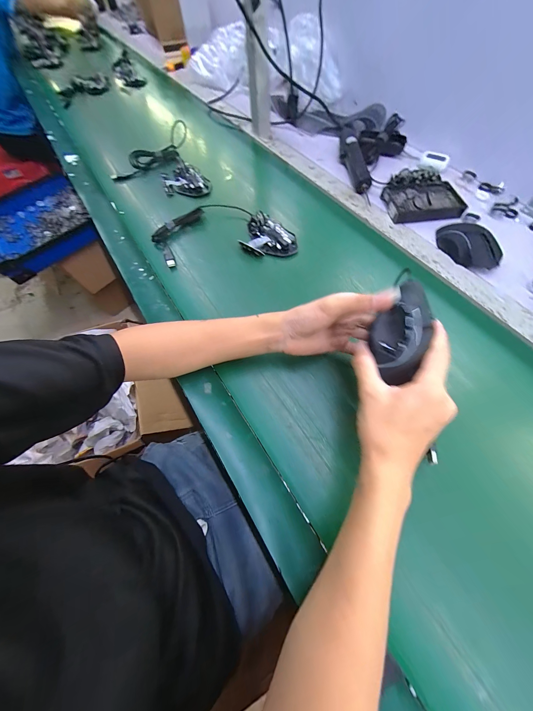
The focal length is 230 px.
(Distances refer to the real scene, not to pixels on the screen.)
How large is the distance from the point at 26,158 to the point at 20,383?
4.989ft

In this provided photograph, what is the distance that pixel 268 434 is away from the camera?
298 millimetres

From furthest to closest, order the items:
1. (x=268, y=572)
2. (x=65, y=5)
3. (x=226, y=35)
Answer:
(x=65, y=5) → (x=226, y=35) → (x=268, y=572)

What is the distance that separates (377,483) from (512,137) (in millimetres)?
1024

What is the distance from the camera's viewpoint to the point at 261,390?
12.63 inches

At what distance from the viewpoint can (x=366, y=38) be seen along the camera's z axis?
0.517m

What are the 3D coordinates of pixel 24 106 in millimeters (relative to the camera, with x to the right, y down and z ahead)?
(-921, -946, 889)

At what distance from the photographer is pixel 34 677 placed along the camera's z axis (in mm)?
152

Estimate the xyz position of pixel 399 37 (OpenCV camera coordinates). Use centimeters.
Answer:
(29.8, -71.4, 52.4)

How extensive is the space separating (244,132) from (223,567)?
3.153ft

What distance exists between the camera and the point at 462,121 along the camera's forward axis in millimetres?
654

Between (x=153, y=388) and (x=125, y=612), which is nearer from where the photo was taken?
(x=125, y=612)

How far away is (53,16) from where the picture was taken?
86.2cm

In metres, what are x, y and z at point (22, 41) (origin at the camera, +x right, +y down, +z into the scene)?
(-0.974, -1.255, 0.933)

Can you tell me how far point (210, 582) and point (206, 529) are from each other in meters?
0.062

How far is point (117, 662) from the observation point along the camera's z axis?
0.619ft

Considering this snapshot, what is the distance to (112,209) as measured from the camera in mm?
498

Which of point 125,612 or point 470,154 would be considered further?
point 470,154

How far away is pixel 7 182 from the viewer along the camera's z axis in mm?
1107

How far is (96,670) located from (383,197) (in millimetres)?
734

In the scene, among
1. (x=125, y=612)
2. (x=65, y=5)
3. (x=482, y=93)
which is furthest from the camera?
(x=65, y=5)

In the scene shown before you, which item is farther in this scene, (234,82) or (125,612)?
(234,82)

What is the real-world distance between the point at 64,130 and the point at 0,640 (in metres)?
1.077
